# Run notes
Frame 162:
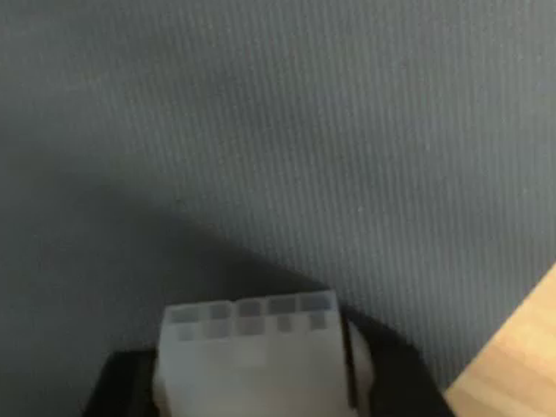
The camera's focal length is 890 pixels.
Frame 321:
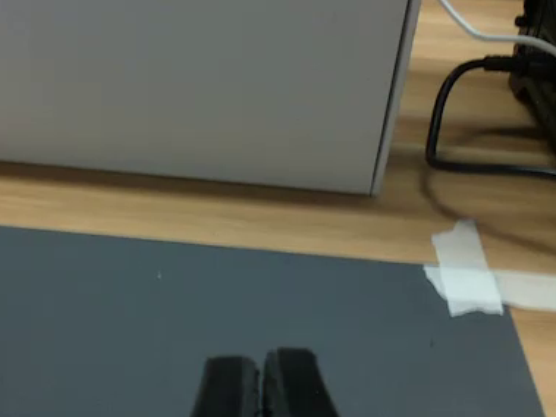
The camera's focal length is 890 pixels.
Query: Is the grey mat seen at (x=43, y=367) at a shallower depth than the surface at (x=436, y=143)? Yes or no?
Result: yes
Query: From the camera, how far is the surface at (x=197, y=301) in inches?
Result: 19.0
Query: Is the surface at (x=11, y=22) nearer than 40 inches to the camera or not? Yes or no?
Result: yes
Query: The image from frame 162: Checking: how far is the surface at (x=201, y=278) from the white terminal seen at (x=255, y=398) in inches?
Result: 0.7
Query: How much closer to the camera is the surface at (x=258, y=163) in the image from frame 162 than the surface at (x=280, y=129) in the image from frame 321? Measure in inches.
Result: 17.7
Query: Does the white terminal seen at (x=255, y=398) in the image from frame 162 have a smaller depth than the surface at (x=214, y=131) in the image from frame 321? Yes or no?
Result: yes
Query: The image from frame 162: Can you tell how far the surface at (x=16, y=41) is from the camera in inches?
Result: 4.1
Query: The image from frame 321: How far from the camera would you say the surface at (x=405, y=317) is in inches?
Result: 19.3
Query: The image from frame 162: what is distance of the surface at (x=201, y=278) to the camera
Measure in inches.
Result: 4.7
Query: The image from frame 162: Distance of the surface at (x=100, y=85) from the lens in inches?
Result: 4.2
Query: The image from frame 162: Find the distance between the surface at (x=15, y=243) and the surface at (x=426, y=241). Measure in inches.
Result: 2.1
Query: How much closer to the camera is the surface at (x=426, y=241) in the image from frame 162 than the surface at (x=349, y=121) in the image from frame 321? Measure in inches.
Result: 17.3
